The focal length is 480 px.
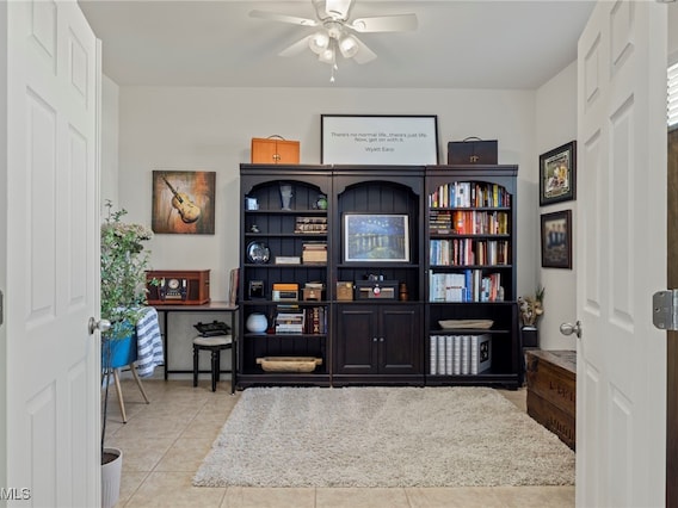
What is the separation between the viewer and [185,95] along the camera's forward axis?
4658 mm

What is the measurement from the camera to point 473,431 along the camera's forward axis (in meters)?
3.21

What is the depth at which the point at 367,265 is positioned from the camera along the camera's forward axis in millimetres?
4444

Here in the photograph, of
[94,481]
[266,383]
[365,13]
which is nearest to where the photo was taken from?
[94,481]

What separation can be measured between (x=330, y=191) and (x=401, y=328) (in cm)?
140

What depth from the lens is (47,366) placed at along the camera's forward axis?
133 cm

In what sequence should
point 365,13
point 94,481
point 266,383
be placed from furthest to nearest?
point 266,383 → point 365,13 → point 94,481

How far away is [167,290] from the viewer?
432cm

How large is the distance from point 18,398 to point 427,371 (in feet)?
11.9

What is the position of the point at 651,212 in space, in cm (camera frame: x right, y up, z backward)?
(73, 10, -113)

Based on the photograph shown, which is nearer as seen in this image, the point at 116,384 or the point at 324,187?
the point at 116,384

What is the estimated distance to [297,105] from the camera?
15.4 feet

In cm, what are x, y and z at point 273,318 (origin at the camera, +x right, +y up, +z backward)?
(-62, -62, -457)

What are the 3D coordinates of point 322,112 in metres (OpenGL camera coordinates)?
(-0.16, 1.39, -4.70)

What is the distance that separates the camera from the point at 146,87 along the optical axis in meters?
4.63

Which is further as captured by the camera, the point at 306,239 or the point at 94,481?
the point at 306,239

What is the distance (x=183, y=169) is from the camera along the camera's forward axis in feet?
15.3

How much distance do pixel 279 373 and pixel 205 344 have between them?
72 centimetres

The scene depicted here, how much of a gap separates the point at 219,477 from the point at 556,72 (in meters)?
4.21

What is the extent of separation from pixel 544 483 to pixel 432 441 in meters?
0.71

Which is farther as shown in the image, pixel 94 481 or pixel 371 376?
pixel 371 376

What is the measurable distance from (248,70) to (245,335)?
2.38m

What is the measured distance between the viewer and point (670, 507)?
63.1 inches
